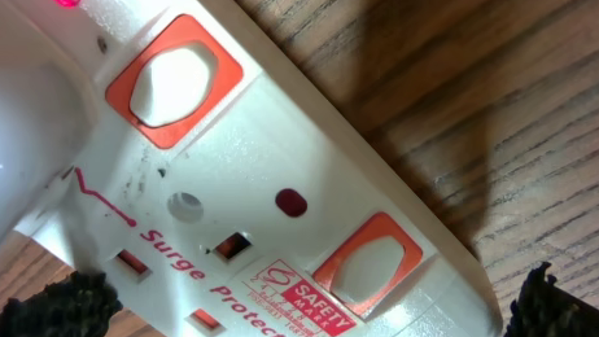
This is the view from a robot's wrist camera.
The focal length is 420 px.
I'd like the distance from the camera to the surface at 355,274. Measure in cm.
9.0 centimetres
If I drew a straight line from the surface at 362,134 to the surface at 88,69, how long would it be, in cm?
5.9 centimetres
Tell me the distance between the camera and the surface at 362,134. Measure in cm.
10.0 centimetres
Estimate, in the real 3D scene, the distance from the surface at 355,274 to the surface at 453,306. Measure in cm.
2.4 centimetres
